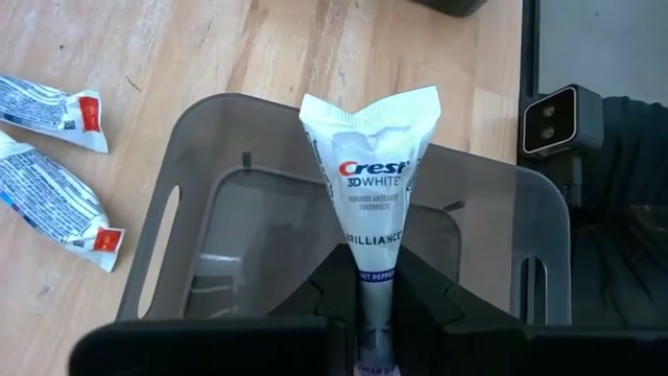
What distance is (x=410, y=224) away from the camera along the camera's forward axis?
0.249 metres

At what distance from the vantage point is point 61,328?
0.191 metres

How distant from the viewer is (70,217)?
18.3cm

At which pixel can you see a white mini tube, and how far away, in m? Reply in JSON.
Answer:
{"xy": [372, 183], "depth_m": 0.078}

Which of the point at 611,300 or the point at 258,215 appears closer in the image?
the point at 258,215

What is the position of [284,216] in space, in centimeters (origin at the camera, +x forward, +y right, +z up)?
(22.9, -3.6, -1.7)

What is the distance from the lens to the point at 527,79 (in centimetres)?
30.8

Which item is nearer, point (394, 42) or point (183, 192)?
point (183, 192)

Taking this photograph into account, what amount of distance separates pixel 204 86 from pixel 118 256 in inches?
4.84

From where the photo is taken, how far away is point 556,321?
0.582 feet

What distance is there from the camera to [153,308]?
0.485 feet

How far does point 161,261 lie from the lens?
0.152 meters

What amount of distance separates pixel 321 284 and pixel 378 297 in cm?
1.9

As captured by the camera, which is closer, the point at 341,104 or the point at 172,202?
the point at 172,202

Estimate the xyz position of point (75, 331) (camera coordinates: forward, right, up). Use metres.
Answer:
(0.192, -0.150, -0.080)

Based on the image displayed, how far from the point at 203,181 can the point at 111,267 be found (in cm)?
7.1

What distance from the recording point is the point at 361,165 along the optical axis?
0.255 feet

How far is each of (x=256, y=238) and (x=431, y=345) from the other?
0.174 metres
